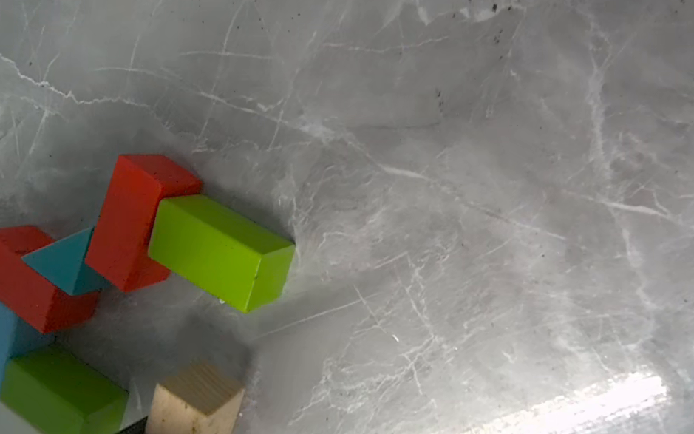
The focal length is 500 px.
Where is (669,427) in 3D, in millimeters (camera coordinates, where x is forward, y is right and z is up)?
(194, 139, -84)

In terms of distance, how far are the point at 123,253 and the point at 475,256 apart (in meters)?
0.18

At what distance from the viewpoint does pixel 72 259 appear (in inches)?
11.06

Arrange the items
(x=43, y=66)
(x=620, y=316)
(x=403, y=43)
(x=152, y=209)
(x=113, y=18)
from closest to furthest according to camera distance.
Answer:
(x=620, y=316)
(x=403, y=43)
(x=152, y=209)
(x=113, y=18)
(x=43, y=66)

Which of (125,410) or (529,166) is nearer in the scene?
(529,166)

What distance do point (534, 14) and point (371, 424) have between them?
7.72 inches

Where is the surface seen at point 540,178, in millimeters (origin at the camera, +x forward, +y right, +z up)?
(208, 85, 15)

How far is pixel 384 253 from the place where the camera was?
0.789 feet

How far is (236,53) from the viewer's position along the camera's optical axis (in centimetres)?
26.4

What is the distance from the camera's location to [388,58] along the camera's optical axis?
0.23 m

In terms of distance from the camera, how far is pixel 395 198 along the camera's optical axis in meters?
0.24

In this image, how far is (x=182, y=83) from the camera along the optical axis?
0.915 feet

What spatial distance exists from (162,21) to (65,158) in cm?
10.1

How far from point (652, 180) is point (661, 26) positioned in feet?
0.18

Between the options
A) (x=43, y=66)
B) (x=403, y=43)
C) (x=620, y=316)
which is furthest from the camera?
(x=43, y=66)

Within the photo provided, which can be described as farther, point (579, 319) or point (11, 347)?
point (11, 347)

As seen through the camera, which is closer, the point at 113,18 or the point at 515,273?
the point at 515,273

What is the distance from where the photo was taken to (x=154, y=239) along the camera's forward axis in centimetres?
25.7

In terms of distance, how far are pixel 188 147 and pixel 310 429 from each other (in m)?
0.16

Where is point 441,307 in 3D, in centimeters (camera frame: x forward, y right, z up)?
(23.1, 4.7, -4.1)

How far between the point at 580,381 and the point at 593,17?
14.4 centimetres

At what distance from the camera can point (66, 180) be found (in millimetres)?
318

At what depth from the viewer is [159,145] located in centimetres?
28.9
